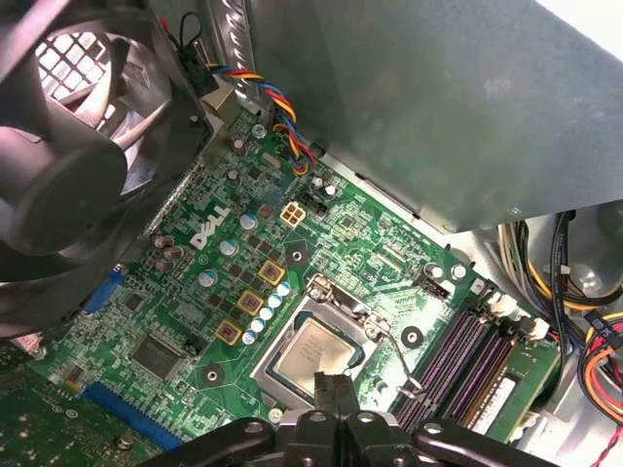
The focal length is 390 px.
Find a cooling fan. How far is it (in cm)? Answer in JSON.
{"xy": [93, 156], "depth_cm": 10.0}
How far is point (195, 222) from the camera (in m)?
0.203
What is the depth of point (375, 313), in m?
0.202
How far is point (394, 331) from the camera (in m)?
0.205
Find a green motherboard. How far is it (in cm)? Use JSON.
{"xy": [171, 344], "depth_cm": 19.7}
